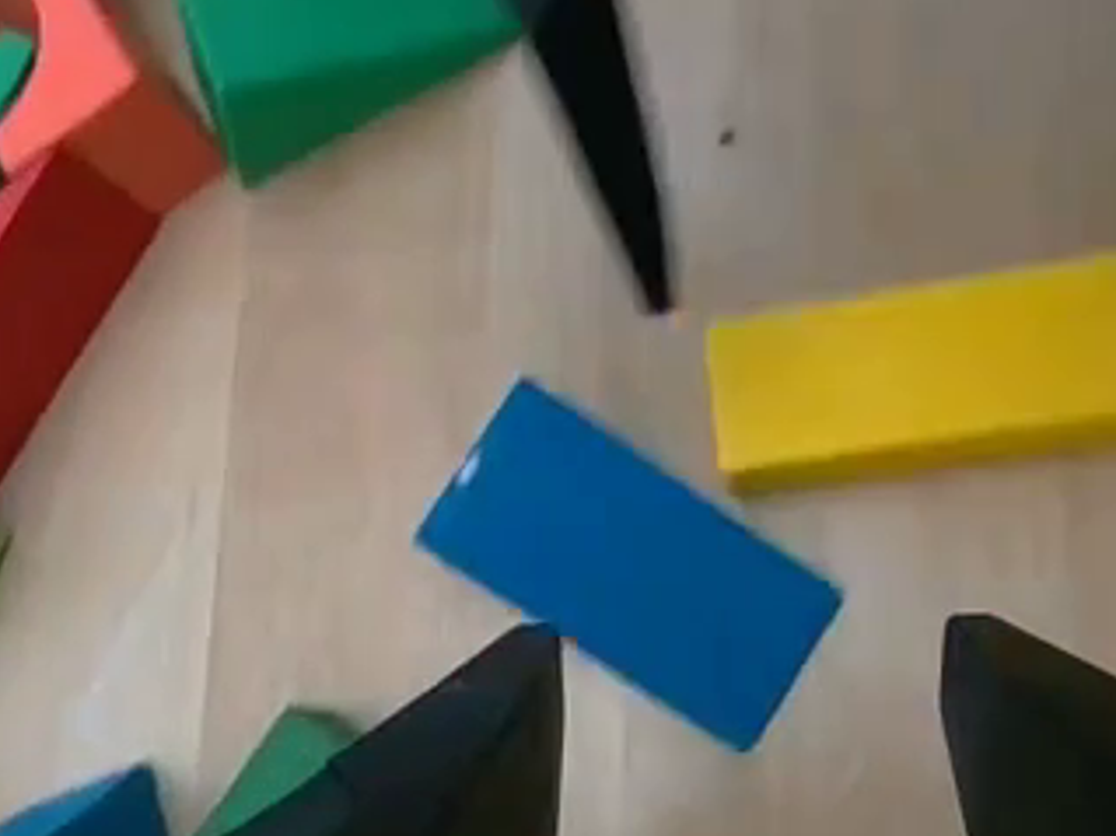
If the robot clears objects from left to right in the image, which does it pick first, the yellow bar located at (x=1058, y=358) or the blue block located at (x=568, y=522)?
the blue block
Once the picture is rotated 180 degrees, which would have the smaller top-origin y pixel value, the green block located at (x=334, y=26) or the blue block located at (x=568, y=522)?
the blue block
If a tracker's offset is estimated x minus true x (rightward positive), and it put the estimate on the green block located at (x=334, y=26) when the truth was the yellow bar, is the offset negative or positive?
negative
After rotating the image a quarter turn to the left, would the green block located at (x=334, y=26) sit above or below the blue block located at (x=568, y=522)?
below
Counting pixel rows from the top of the image, which of the blue block located at (x=568, y=522) or the yellow bar has the lower row index?
the yellow bar
